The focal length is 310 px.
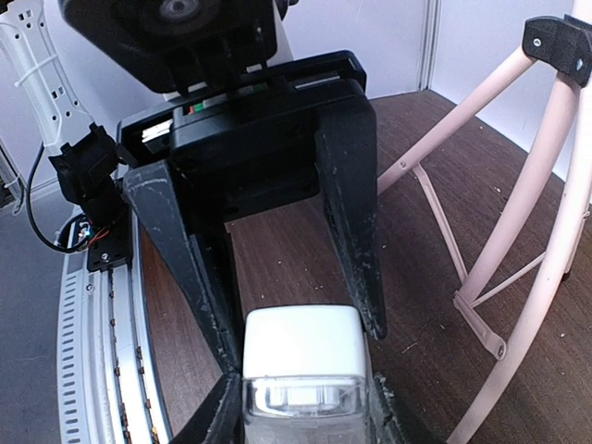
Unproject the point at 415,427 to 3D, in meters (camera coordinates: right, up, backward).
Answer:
(0.026, -0.048, -0.058)

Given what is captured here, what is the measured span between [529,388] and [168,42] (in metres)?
0.373

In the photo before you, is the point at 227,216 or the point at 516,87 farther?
the point at 516,87

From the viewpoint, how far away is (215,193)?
13.7cm

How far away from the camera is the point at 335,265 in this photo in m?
0.356

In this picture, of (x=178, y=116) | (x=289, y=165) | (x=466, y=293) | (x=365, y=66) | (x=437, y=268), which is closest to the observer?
(x=178, y=116)

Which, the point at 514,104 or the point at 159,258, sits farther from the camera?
the point at 514,104

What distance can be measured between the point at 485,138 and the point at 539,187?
0.462 meters

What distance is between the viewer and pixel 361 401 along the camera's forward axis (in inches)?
3.14

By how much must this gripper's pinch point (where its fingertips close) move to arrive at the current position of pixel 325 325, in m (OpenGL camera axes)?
(0.006, 0.022, -0.002)

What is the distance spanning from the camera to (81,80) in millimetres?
444

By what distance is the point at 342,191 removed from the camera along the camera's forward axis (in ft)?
0.316

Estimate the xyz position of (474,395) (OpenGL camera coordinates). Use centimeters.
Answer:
(16.4, -16.7, -23.4)

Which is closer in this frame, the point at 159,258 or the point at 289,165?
the point at 289,165

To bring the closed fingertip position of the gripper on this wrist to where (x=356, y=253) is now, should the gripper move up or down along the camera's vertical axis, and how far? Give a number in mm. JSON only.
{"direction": "up", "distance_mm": 44}

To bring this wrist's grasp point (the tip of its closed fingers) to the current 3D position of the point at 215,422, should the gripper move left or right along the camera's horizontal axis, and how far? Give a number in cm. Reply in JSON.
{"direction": "left", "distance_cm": 2.2}

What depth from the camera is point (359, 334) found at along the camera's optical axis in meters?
0.094

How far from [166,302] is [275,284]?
0.417 ft

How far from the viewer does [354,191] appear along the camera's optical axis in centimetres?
9.6

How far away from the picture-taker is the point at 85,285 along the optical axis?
0.340 metres

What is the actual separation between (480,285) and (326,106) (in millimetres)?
229

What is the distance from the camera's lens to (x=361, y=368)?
8.6 cm

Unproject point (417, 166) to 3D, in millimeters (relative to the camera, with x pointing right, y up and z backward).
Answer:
(103, 46, -261)

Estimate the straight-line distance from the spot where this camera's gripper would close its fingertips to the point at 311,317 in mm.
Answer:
24

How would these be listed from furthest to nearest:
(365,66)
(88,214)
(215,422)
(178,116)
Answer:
(365,66)
(88,214)
(178,116)
(215,422)

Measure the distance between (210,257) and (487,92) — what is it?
185 millimetres

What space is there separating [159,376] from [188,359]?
3.6 centimetres
